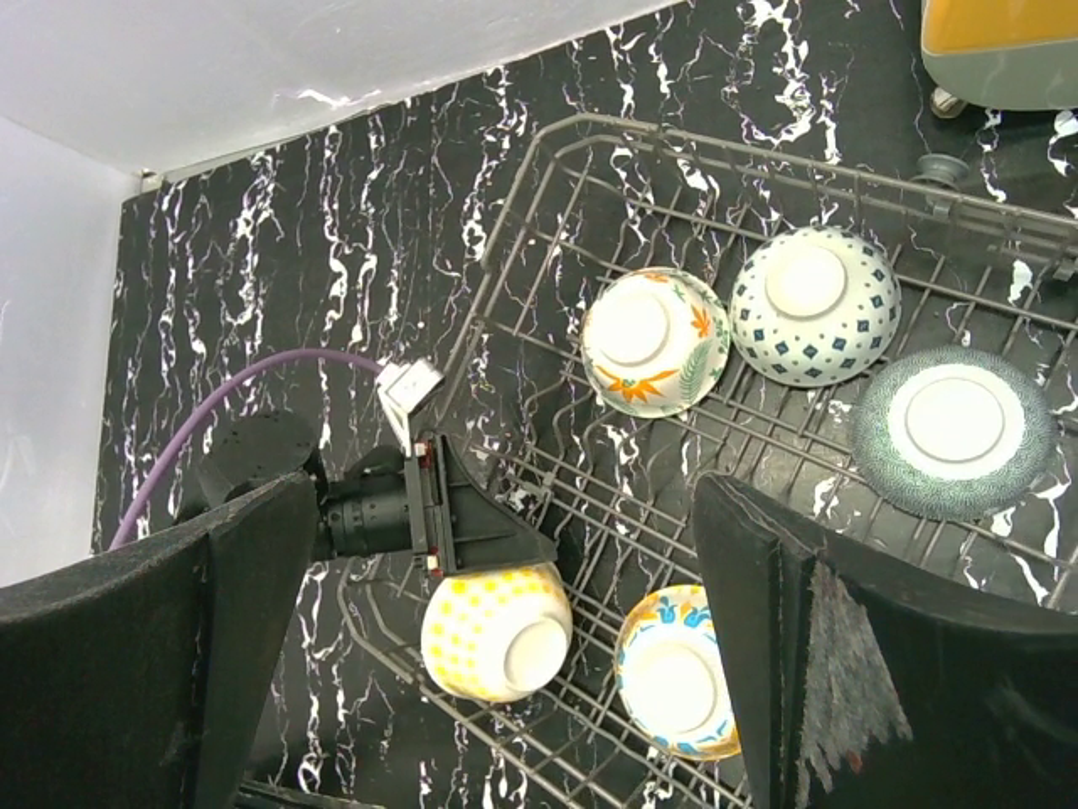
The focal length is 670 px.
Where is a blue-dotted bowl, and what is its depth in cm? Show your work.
Location: (817, 295)
Endpoints: (730, 306), (900, 306)
Size in the image = 900 - 730 = 170 px
Real size ~ 10.9 cm
Depth = focal length * real size / size in the image = 670 * 10.9 / 170 = 43.0 cm
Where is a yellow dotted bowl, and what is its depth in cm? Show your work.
Location: (499, 624)
Endpoints: (421, 646), (571, 627)
Size in the image = sqrt((571 - 421)**2 + (646 - 627)**2) = 151 px
Real size ~ 10.6 cm
Depth = focal length * real size / size in the image = 670 * 10.6 / 151 = 47.0 cm
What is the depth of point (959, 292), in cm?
45.0
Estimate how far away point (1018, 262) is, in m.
0.440
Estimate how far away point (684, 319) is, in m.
0.479
